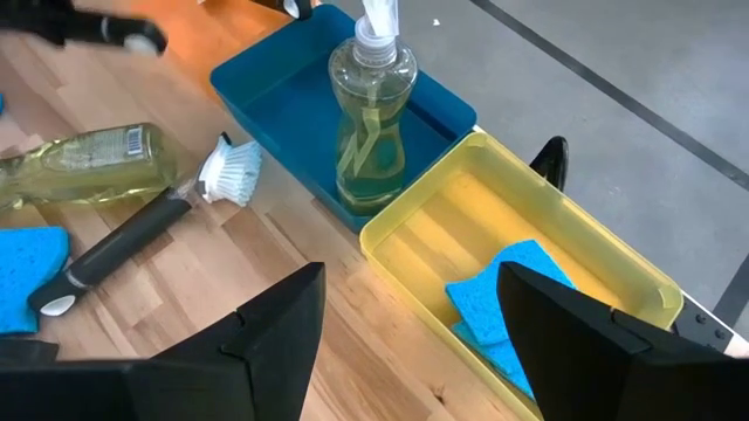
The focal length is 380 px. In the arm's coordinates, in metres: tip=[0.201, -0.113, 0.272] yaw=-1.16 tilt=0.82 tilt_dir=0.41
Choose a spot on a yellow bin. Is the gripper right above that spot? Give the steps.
Yellow bin: at (550, 234)
Where the gripper would land: (393, 360)
Error right in the image ≈ 0.177 m
Error up in the image ≈ 0.131 m
Image right, in the arm's axes = (cos(yaw), sin(yaw)) = (cos(-1.16), sin(-1.16)) = (0.399, -0.917)
Image up, in the arm's axes = (-sin(yaw), cos(yaw)) = (0.917, 0.399)
Move = error right · image right + error up · image up = 0.177 · (0.399, -0.917) + 0.131 · (0.917, 0.399) = (0.191, -0.110) m
Goal = tip + move = (0.201, -0.113) + (0.191, -0.110) = (0.392, -0.223) m
Distance to move = √(0.191² + (-0.110)²) = 0.220 m
Lined up (within 0.02 m)? 0.220 ≥ 0.02, so no
